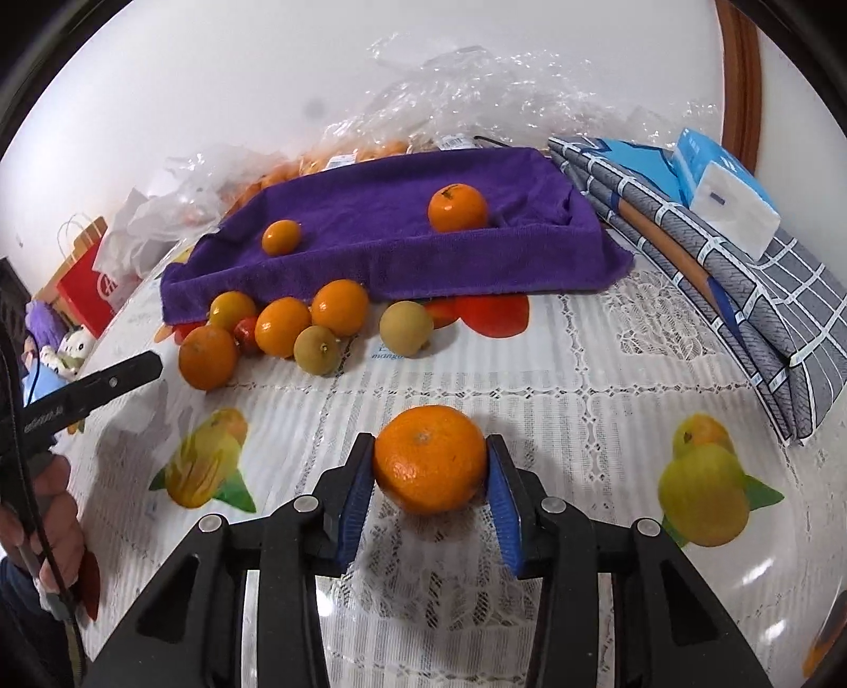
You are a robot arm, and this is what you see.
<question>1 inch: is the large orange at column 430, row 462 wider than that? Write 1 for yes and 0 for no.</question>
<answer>1</answer>
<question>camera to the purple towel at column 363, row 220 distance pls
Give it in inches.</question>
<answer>10.8 inches</answer>
